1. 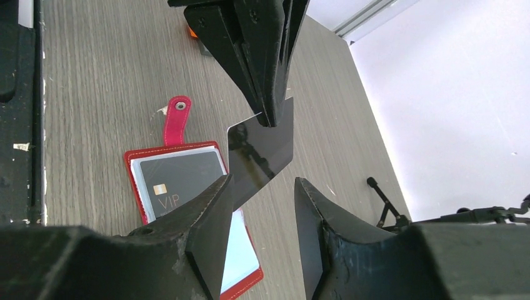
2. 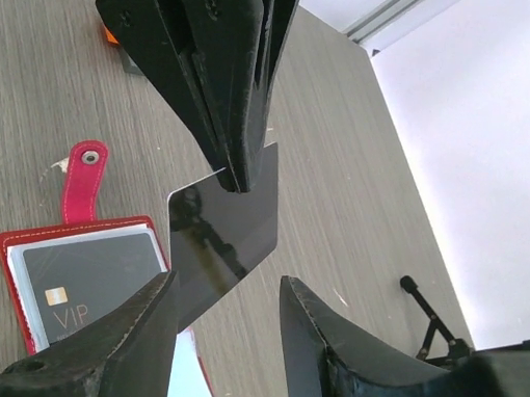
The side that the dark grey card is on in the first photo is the left.
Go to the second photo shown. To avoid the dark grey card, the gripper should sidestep right.
